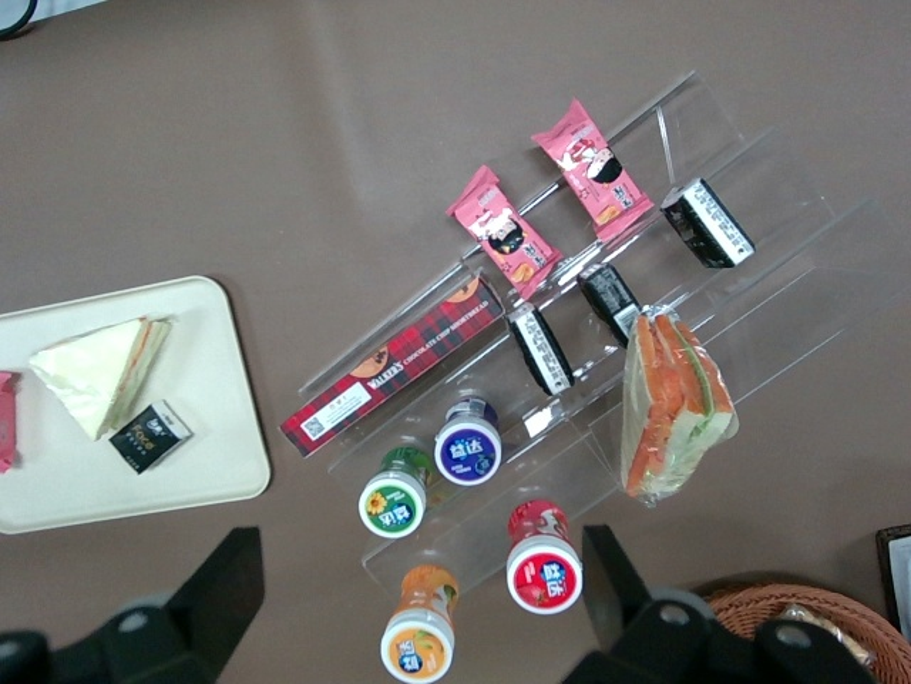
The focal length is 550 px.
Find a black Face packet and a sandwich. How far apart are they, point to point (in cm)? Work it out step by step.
Black Face packet: at (157, 431), depth ≈ 61.1 cm
Sandwich: at (96, 371), depth ≈ 60.3 cm
Difference in the image plane ≈ 9.3 cm
Depth difference = 61.1 - 60.3 = 0.8 cm
Straight-line distance = sqrt(difference in the image plane^2 + depth difference^2) = sqrt(9.3^2 + 0.8^2) = 9.3 cm
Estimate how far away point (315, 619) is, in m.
0.665
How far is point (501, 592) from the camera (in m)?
0.643
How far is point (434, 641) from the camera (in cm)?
40.4
